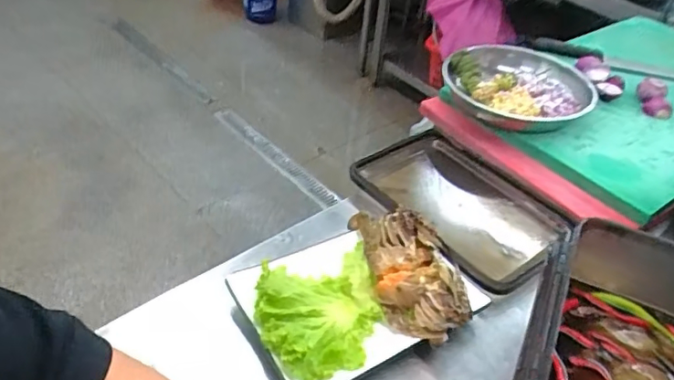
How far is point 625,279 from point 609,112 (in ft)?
1.367

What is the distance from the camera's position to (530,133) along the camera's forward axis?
0.850m

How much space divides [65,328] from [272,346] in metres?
0.270

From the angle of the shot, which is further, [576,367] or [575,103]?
[575,103]

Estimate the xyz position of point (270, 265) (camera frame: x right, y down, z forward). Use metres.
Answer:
(-0.076, 0.086, 0.628)

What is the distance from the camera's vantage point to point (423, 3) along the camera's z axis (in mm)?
2554

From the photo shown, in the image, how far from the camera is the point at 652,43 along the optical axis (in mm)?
1230

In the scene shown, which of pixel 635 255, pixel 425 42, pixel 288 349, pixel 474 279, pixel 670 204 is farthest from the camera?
pixel 425 42

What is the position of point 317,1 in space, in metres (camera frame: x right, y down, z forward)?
(-0.101, -0.972, 2.828)

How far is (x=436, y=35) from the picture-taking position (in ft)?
7.361

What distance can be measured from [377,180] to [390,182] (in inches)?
0.78

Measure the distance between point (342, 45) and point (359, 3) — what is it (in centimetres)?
23.3

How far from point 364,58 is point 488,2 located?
0.721 metres

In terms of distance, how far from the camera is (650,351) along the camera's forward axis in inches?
21.11

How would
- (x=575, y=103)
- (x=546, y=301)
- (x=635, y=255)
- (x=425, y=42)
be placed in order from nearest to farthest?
(x=546, y=301) → (x=635, y=255) → (x=575, y=103) → (x=425, y=42)

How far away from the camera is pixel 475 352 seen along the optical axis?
0.612 meters

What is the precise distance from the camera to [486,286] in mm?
663

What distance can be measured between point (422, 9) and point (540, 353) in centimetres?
236.5

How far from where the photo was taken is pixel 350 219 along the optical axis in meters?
0.697

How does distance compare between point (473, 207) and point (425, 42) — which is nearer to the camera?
point (473, 207)

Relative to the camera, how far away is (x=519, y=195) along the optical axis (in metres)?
0.807

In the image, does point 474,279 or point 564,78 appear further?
point 564,78

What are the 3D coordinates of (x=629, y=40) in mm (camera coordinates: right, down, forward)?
(652, -332, 1221)
